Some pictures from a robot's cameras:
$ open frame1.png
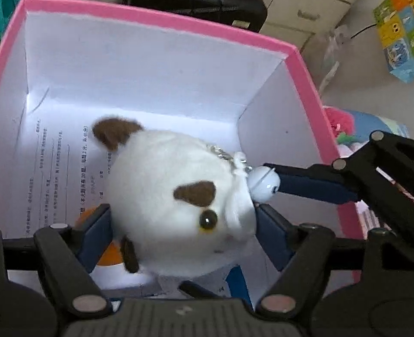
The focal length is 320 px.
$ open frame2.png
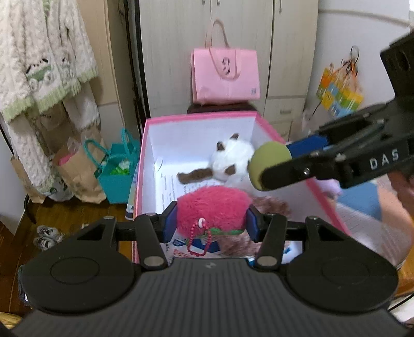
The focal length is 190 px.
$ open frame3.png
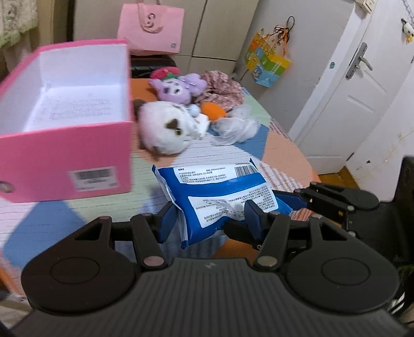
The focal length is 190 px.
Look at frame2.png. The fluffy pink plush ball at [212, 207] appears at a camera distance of 13.3 cm.
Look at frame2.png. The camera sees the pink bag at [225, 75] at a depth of 82.3 cm.
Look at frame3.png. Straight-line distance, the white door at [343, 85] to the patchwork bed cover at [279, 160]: 75.7 cm.
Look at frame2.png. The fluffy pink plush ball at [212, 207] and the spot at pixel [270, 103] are 112.5 cm apart.
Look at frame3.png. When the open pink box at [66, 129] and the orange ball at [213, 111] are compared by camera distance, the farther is the orange ball.
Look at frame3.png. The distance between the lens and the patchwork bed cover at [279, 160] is 34.3 cm.
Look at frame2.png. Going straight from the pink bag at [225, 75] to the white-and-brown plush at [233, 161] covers 64.2 cm.
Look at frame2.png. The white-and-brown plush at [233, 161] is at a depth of 31.2 cm.
